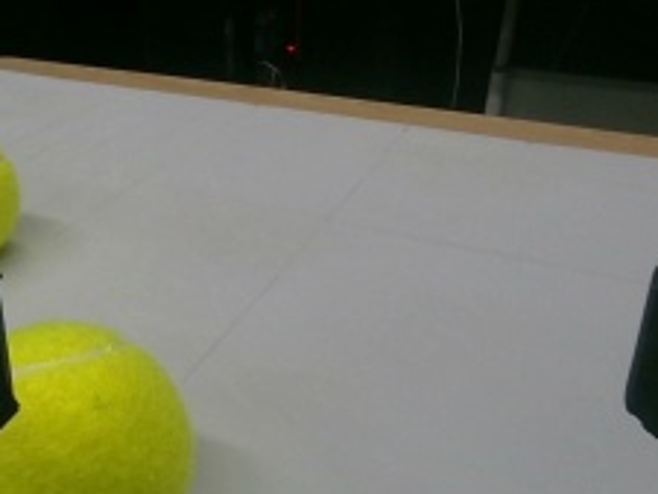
Depth reading at the spot at pixel <89, 153>?
1) 0.731 m
2) 0.400 m
Answer: 2) 0.400 m
The spot at pixel <16, 261> is it farther from camera than the spot at pixel <124, 355>?
1) Yes
2) No
Answer: 1) Yes
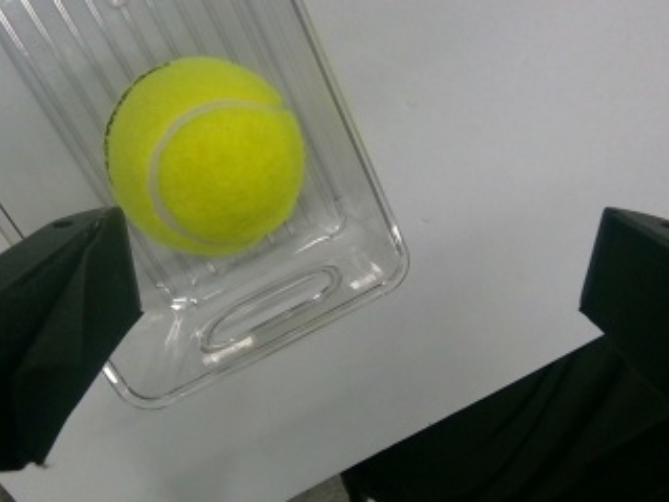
Depth reading at the spot at pixel <527, 247>?
1) 0.396 m
2) 0.239 m
Answer: 2) 0.239 m
The ball at <205, 155> is it farther from camera than the spot at pixel <59, 252>?
1) No
2) Yes
Answer: 2) Yes
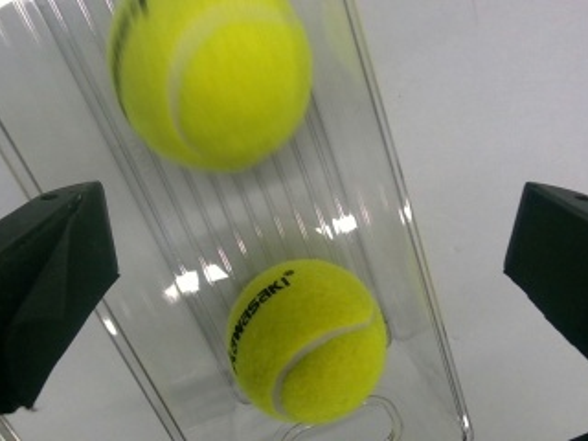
Depth reading at the tray at <309, 201>?
1) 0.192 m
2) 0.309 m
Answer: 1) 0.192 m
The spot at pixel <524, 397> is it farther from camera than the printed ball at <309, 339>?
1) Yes
2) No
Answer: 1) Yes
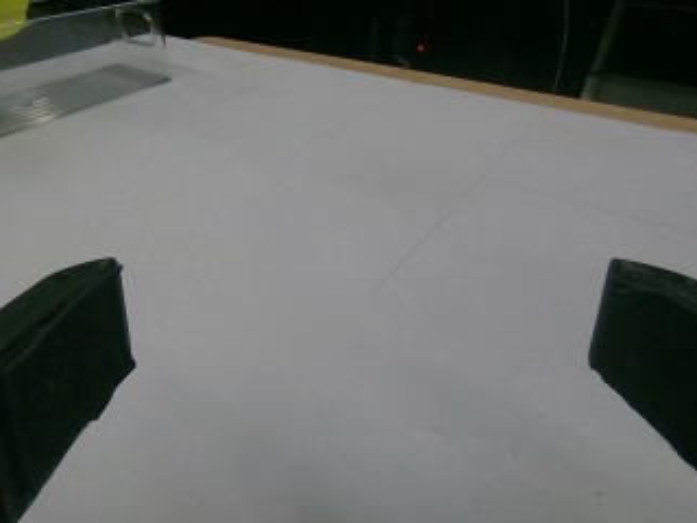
Depth reading at the spot at pixel <247, 173>?
1) 0.138 m
2) 0.644 m
3) 0.298 m
4) 0.064 m
Answer: 3) 0.298 m
The spot at pixel <369, 225> is it farther from camera than the tray at <77, 92>?
1) Yes
2) No
Answer: 2) No
